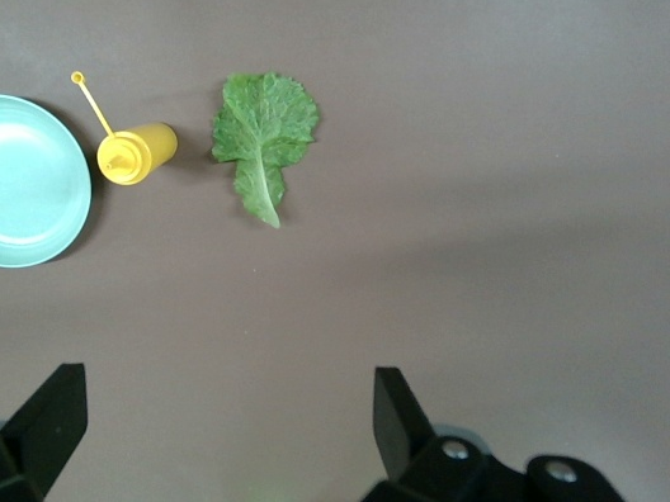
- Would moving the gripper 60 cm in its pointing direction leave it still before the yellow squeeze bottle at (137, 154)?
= no
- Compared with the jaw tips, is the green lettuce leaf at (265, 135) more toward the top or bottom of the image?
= top
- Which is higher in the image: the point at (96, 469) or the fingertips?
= the fingertips
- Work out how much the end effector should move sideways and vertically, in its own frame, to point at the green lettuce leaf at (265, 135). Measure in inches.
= right: 0.5; up: 3.4
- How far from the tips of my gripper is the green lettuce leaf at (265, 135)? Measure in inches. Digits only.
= 15.9
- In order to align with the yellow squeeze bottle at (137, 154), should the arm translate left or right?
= left
